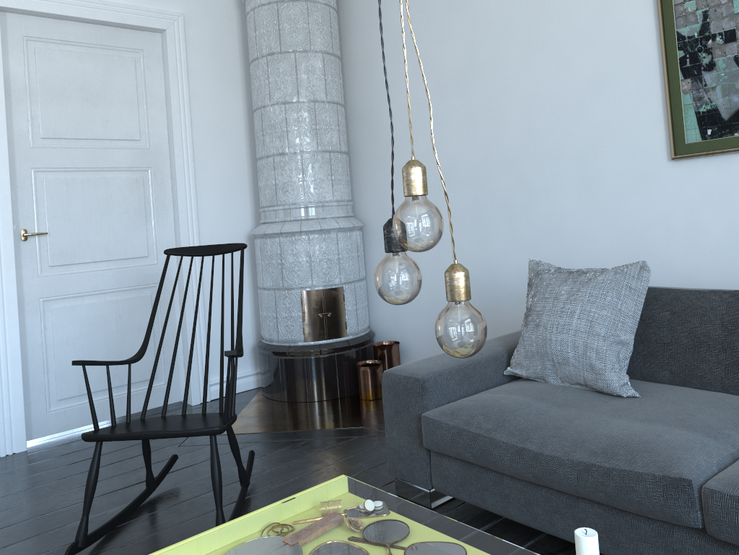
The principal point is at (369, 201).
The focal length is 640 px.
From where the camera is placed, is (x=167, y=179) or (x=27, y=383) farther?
(x=167, y=179)

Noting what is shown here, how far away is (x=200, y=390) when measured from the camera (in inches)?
157

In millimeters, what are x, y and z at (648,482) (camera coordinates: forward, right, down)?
(1636, 718, 722)

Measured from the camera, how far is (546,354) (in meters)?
2.38

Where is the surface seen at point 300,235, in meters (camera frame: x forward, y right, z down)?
(3.86, -0.42, 0.20)

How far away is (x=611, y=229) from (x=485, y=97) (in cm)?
100

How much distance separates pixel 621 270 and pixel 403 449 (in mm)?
1060

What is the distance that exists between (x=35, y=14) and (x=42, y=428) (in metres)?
2.28

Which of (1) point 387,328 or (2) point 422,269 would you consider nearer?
(2) point 422,269

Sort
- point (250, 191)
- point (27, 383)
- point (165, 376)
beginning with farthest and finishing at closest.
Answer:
point (250, 191) > point (165, 376) > point (27, 383)

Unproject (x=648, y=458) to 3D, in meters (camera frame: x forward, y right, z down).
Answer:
(1.70, 0.74, 0.68)

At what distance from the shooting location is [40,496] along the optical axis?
271 centimetres

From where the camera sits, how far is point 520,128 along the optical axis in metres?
3.30

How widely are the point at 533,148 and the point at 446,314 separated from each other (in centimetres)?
250

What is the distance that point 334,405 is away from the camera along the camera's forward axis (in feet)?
12.1

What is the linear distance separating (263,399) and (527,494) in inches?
91.4

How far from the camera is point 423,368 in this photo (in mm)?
2397

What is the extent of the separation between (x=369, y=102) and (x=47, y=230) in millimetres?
2071

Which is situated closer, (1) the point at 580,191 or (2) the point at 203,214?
(1) the point at 580,191

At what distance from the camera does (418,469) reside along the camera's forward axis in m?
2.31

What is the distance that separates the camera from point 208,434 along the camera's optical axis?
7.15 ft

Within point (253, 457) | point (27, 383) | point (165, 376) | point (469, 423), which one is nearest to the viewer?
point (469, 423)

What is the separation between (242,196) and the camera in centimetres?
429
